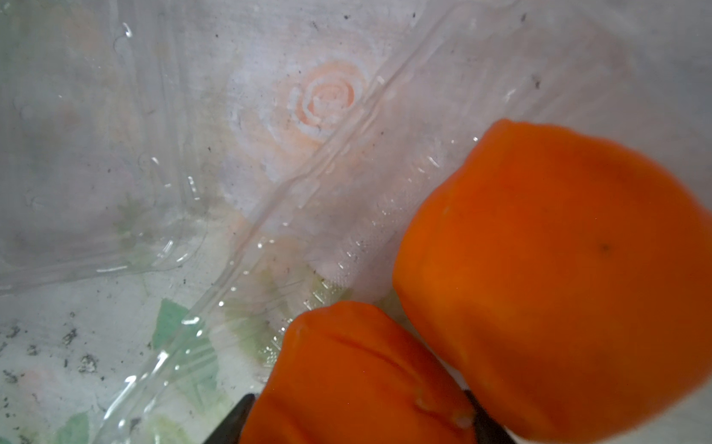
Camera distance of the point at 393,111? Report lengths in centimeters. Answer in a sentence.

The camera is separated from the point at 393,111 by 12.9 cm.

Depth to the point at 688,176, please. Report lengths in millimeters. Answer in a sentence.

From the viewpoint of this photo, the point at 688,176 is 114 mm away.

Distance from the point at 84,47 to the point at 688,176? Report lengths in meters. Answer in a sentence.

Going straight from the point at 688,176 to the point at 84,47 covers 0.278 m.

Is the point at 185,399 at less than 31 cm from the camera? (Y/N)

Y

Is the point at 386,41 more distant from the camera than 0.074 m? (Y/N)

Y

